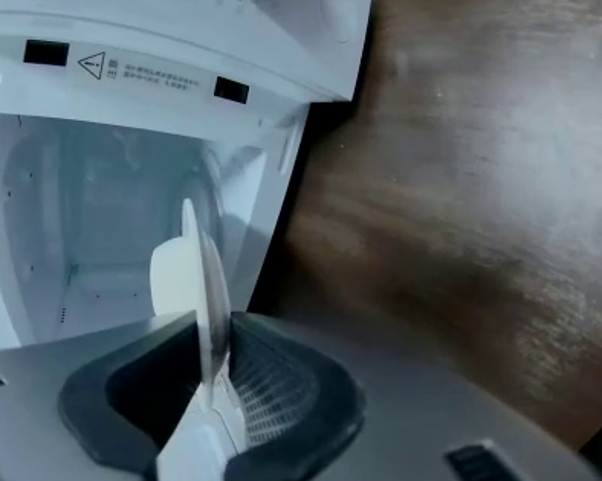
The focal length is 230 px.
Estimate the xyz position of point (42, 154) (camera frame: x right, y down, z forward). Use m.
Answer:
(-0.301, -0.094, 0.149)

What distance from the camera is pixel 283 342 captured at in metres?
0.086

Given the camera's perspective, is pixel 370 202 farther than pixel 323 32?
Yes

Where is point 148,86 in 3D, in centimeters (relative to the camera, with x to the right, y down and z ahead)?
(-7.3, -7.8, 8.3)

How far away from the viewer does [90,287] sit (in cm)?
28.4

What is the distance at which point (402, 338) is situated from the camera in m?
0.146

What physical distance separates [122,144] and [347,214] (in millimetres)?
339

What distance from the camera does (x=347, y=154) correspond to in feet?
0.541

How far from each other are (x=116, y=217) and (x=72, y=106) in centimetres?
32.8

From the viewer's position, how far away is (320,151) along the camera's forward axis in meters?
0.181

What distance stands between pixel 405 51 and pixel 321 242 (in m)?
0.146

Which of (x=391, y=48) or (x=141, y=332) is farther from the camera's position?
(x=391, y=48)

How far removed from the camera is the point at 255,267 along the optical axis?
0.207 metres

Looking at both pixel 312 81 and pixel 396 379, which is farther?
pixel 396 379

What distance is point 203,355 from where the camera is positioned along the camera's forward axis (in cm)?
9.8

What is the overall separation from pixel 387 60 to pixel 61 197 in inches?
17.04

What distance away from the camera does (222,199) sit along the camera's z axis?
0.671 ft
